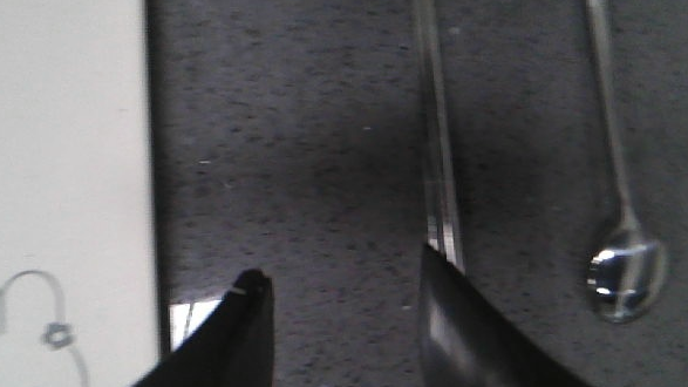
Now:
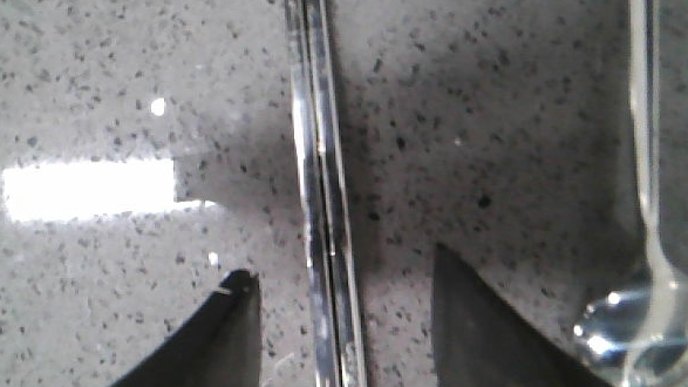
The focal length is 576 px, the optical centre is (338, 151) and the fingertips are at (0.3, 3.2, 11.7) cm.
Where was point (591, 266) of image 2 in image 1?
[594, 236]
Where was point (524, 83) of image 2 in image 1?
[547, 133]
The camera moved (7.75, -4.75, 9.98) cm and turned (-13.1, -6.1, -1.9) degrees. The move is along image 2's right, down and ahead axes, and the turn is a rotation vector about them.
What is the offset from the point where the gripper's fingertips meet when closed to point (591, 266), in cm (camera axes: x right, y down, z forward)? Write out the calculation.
In image 1: (594, 236)
Lens distortion: small
With the camera's turn undone = (594, 236) rotated by (13.1, 6.1, 1.9) degrees = (668, 114)
Shift in y = 114 - 266 = -152 px
Pixels from centre = 114 - 151 = -37 px
Depth = (focal length × move down - pixels from centre × move ahead) / shift = (576 × (-4.75) - (-37) × 9.98) / (-152) = (-2736 - (-369.26)) / (-152) = -2366.74 / (-152) = 15.6 cm
Right of the camera = (x - centre x) × depth / focal length = (591 - 338) × 15.6 / 576 = 6.9 cm
Down from the camera = (y - centre y) × depth / focal length = (266 - 151) × 15.6 / 576 = 3.1 cm
From the fingertips = (right, down, depth) - fingertips = (6.9, 3.1, 15.6) - (0.3, 3.2, 11.7) = (6.6, -0.1, 3.9) cm
Between the fingers? no
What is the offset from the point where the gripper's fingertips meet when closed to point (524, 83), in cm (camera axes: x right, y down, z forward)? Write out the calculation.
In image 1: (547, 133)
Lens distortion: small
With the camera's turn undone = (547, 133) rotated by (13.1, 6.1, 1.9) degrees = (631, 2)
Shift in x = 631 - 524 = 107 px
Pixels from centre = 631 - 338 = 293 px
Depth = (focal length × move right - pixels from centre × move ahead) / shift = (576 × 7.75 - 293 × 9.98) / 107 = (4464 - 2924.14) / 107 = 1539.86 / 107 = 14.4 cm
Right of the camera = (x - centre x) × depth / focal length = (524 - 338) × 14.4 / 576 = 4.7 cm
Down from the camera = (y - centre y) × depth / focal length = (83 - 151) × 14.4 / 576 = -1.7 cm
From the fingertips = (right, down, depth) - fingertips = (4.7, -1.7, 14.4) - (0.3, 3.2, 11.7) = (4.4, -4.9, 2.7) cm
Between the fingers? no
